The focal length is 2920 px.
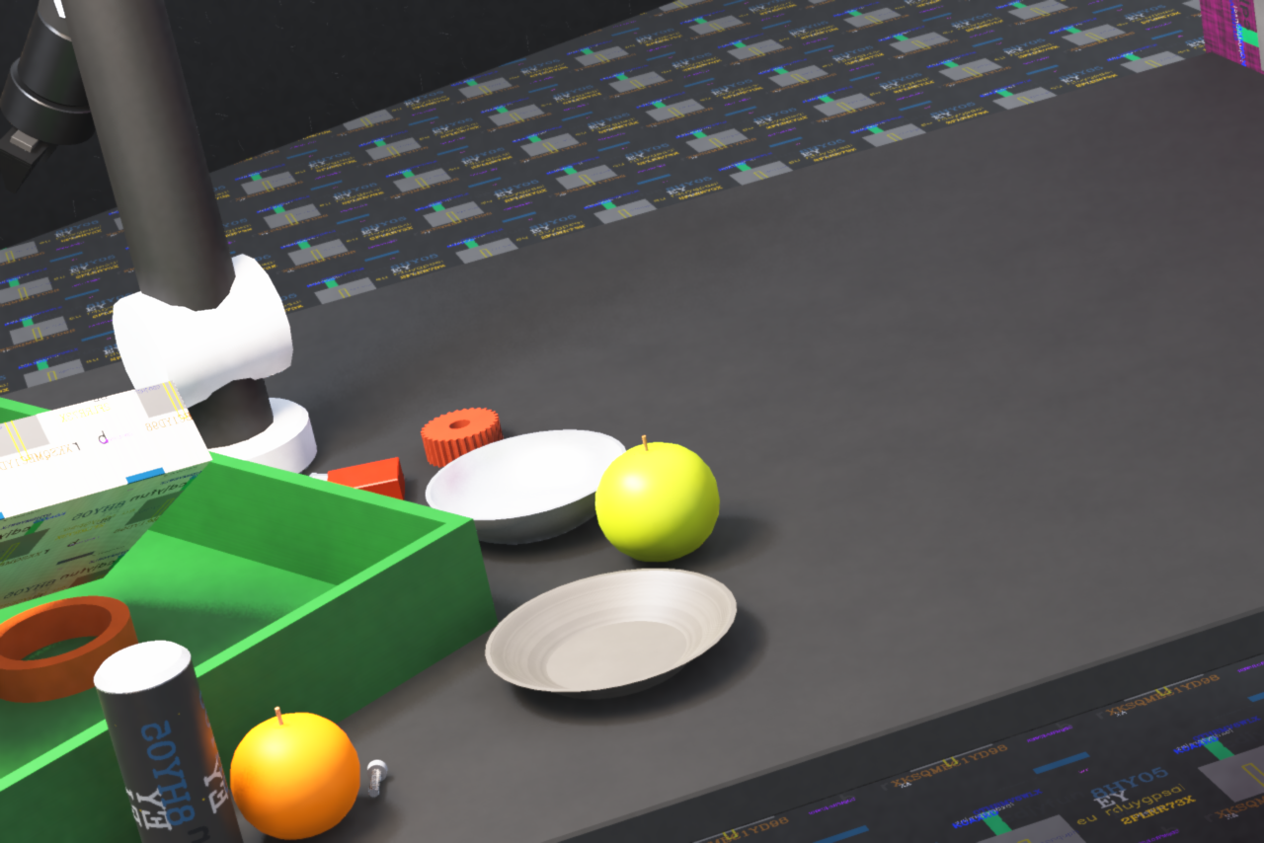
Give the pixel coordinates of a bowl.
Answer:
[526,485]

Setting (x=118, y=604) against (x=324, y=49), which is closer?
(x=118, y=604)

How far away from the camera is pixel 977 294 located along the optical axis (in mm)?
2201

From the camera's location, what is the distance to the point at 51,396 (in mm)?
2392

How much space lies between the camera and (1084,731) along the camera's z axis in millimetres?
2941

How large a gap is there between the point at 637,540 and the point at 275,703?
26.3cm

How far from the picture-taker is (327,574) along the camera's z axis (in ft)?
6.35

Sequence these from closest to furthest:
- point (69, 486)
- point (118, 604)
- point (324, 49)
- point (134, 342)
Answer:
1. point (69, 486)
2. point (118, 604)
3. point (134, 342)
4. point (324, 49)

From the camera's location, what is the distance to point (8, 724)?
183.6 cm

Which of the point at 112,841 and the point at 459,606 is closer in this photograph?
the point at 112,841

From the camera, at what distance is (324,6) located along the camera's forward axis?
548.6 cm

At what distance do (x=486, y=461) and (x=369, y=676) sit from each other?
0.28m

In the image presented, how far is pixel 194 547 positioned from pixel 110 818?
413 mm

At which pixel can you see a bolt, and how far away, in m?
(376, 776), 1.668 m

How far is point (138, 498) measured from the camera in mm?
1802

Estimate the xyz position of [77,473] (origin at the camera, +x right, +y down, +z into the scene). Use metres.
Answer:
(-0.332, 0.031, 1.745)

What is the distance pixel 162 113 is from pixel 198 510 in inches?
10.92

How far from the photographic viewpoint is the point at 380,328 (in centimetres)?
239.0

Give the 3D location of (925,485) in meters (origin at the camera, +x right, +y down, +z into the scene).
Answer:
(0.192, 0.042, 1.906)
